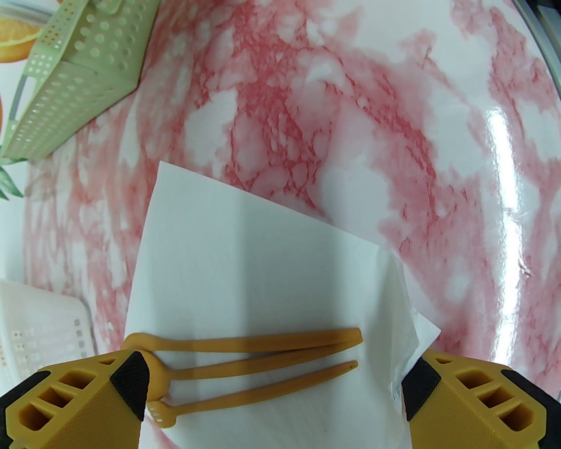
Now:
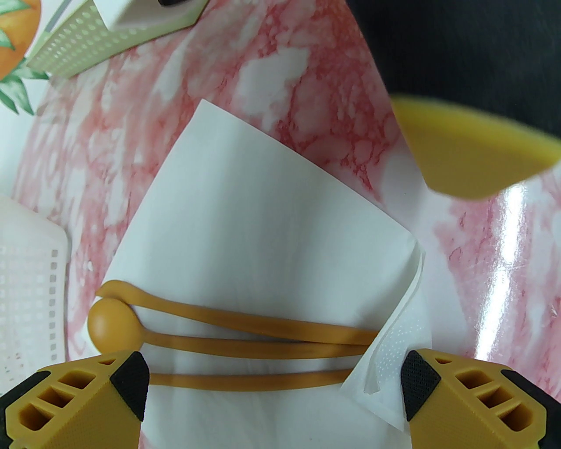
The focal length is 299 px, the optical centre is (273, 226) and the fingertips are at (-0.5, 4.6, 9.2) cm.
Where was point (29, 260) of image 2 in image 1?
[56, 334]
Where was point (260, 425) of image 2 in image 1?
[280, 427]
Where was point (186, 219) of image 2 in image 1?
[176, 269]
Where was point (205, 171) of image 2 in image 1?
[179, 225]
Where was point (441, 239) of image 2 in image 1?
[387, 235]
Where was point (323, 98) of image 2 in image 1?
[256, 134]
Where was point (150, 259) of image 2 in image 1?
[157, 309]
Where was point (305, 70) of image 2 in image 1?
[236, 111]
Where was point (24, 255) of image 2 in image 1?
[51, 331]
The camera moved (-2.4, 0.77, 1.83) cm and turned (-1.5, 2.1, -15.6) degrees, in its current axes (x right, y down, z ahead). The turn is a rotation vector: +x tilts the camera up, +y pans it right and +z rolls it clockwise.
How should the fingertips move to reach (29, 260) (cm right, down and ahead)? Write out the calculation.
In image 1: (56, 334)
Lens distortion: small
Corrected for the turn = (56, 334) rotated by (1.5, -2.1, 15.6) degrees = (20, 263)
Shift in x = 20 - 29 = -9 px, too small to triangulate
Estimated depth ~ 15.8 cm
Right of the camera ~ -18.0 cm
Down from the camera ~ 2.6 cm
Offset = (right, down, depth) - fingertips = (-18.0, 2.6, 15.8) - (-0.5, 4.6, 9.2) = (-17.5, -2.0, 6.6) cm
Would closing now pinch that exact spot? no
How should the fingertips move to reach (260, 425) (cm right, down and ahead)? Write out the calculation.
In image 1: (280, 427)
Lens distortion: too large to triangulate
Estimated depth ~ 11.9 cm
Right of the camera ~ -0.6 cm
Down from the camera ~ 9.7 cm
Offset = (right, down, depth) - fingertips = (-0.6, 9.7, 11.9) - (-0.5, 4.6, 9.2) = (-0.1, 5.1, 2.7) cm
Would closing now pinch that exact spot? no
